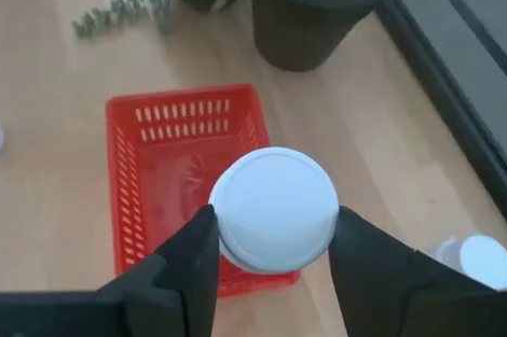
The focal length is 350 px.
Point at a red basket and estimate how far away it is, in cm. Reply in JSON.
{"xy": [182, 134], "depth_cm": 29.8}
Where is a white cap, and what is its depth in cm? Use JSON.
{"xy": [273, 195], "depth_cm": 9.7}
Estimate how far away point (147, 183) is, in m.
0.293
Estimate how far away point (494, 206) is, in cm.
31.3
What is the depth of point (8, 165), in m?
0.290
